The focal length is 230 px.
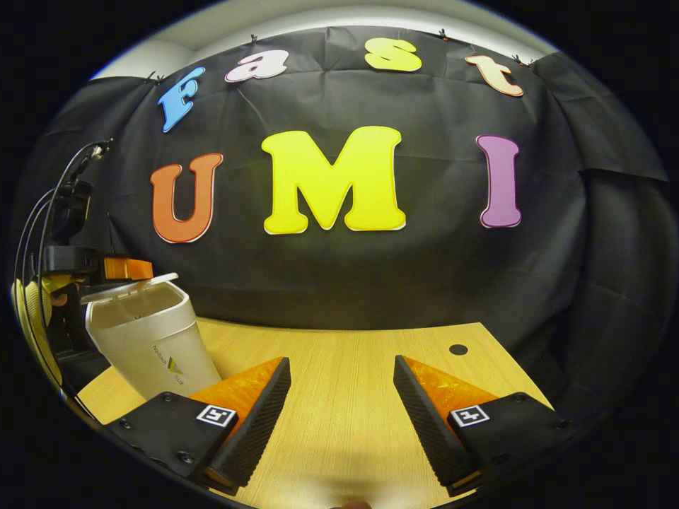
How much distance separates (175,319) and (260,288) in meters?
0.37

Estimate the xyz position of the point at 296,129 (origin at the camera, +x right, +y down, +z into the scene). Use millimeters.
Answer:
(-126, -413, 553)

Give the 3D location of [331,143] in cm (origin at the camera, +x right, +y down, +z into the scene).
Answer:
(-2.4, -34.7, 55.2)

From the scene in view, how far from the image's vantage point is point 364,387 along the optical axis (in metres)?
0.43

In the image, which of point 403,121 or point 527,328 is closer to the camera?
point 403,121

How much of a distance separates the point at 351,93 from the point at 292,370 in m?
0.91

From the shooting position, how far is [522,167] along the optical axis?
48.0cm

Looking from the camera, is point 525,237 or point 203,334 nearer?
point 525,237

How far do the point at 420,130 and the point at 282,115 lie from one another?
410 mm

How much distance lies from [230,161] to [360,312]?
2.167 ft

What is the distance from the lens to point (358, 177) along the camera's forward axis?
557 millimetres

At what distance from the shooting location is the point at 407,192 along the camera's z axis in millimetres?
552

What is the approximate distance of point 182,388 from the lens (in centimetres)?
26.8

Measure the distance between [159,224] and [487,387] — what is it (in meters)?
1.16

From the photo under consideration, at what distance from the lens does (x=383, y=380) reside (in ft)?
1.48

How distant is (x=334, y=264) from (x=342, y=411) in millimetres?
426

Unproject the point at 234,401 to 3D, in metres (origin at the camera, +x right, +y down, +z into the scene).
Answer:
(-0.052, 0.080, 0.078)

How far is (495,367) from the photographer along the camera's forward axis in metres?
0.41

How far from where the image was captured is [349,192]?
1.863ft

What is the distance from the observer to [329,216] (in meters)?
0.59
